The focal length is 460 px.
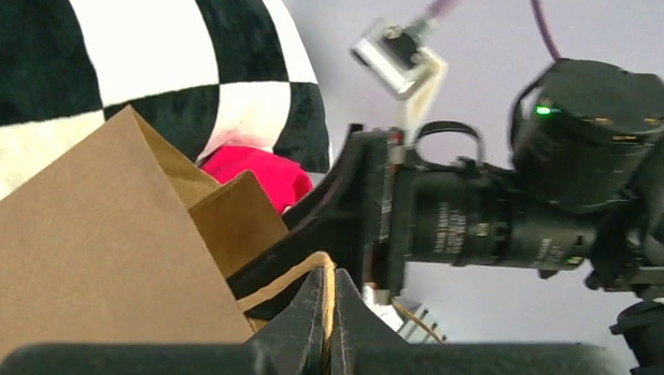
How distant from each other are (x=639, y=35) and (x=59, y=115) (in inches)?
27.12

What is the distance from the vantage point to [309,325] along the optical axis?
93mm

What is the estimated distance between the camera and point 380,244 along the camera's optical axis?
0.225m

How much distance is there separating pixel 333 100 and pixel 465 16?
0.266 meters

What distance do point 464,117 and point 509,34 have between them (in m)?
0.137

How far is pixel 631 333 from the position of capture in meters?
0.439

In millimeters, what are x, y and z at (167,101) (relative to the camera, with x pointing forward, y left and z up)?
(476, 167, 87)

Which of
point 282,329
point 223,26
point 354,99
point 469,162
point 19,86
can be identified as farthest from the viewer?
point 354,99

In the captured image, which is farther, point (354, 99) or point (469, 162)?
point (354, 99)

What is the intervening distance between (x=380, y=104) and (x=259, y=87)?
280 millimetres

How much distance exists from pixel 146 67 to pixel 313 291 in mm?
404

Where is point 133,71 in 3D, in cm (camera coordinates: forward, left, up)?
(44.2, 18.6, 10.9)

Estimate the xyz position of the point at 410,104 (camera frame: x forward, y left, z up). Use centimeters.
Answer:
(24.6, -4.1, 4.3)

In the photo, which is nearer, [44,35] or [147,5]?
[44,35]

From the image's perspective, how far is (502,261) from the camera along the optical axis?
253 millimetres

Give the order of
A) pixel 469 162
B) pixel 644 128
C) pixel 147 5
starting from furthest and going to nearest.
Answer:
pixel 147 5 > pixel 469 162 > pixel 644 128

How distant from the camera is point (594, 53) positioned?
64.6 centimetres

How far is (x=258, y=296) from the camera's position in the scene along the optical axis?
0.740 feet

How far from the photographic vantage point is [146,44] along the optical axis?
0.458 meters

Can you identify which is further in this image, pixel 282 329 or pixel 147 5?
pixel 147 5

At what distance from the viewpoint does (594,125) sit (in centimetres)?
19.7

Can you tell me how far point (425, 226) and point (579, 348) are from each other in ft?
0.697

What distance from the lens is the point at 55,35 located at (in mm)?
389
